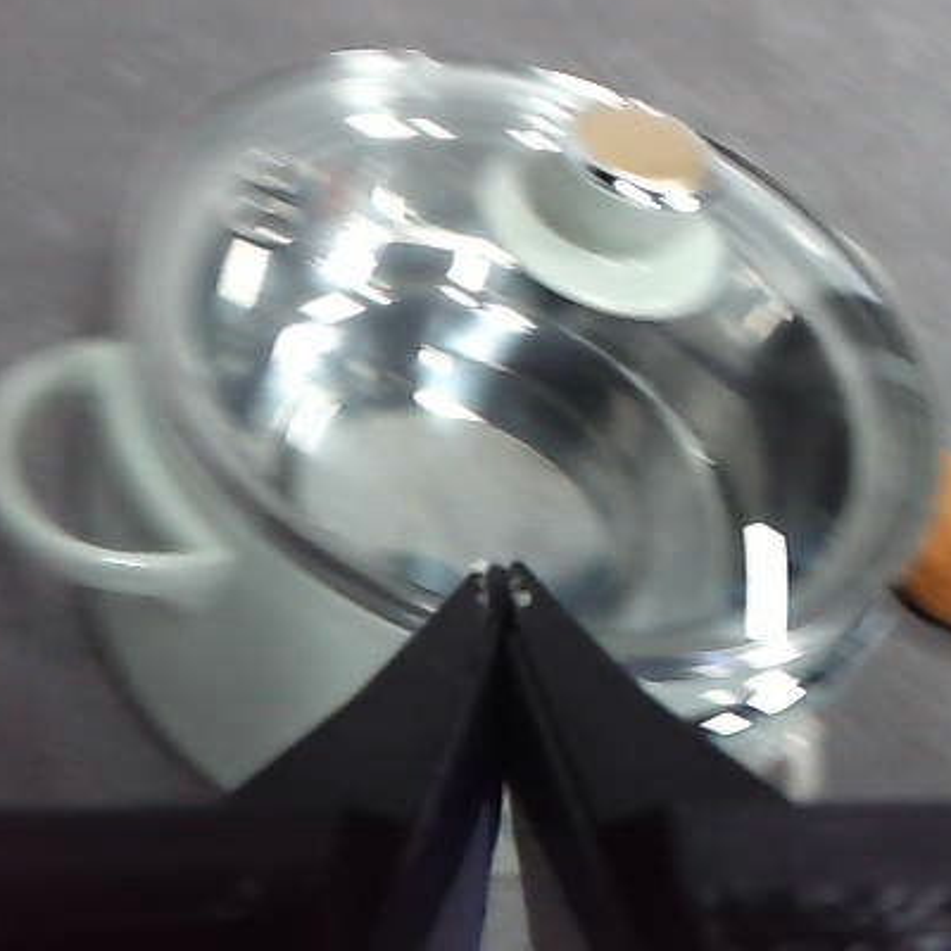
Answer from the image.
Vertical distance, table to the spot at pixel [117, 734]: 0 mm.
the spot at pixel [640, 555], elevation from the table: 28 mm.
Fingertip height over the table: 223 mm.
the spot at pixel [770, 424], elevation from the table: 103 mm.
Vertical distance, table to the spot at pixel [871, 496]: 132 mm.
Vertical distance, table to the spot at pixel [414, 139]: 124 mm.
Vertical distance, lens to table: 334 mm.
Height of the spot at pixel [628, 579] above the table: 22 mm.
